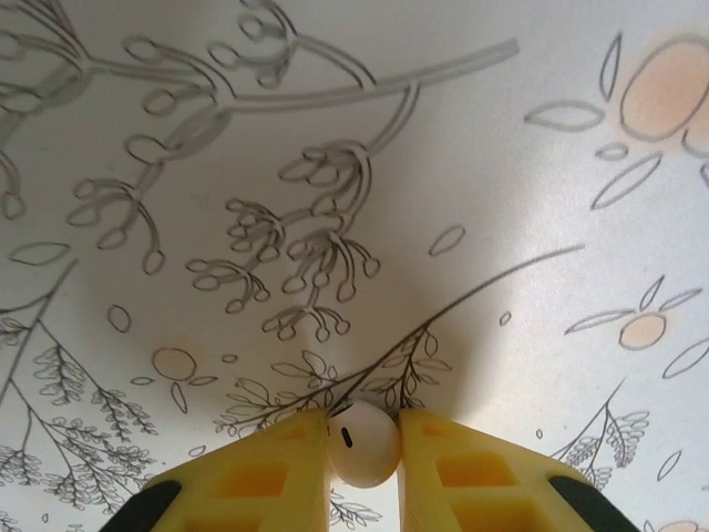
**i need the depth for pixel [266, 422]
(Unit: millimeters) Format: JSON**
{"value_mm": 95}

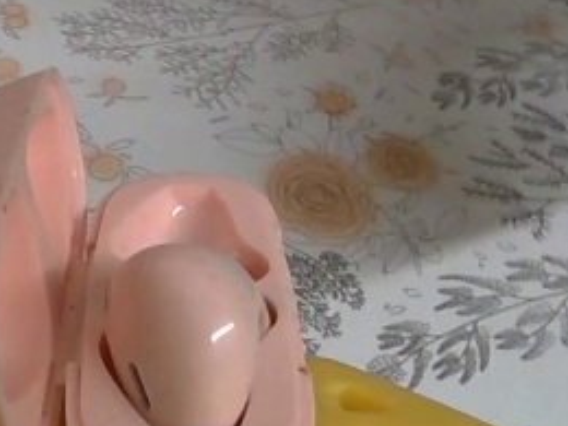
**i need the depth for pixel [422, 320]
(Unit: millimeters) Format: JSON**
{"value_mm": 290}

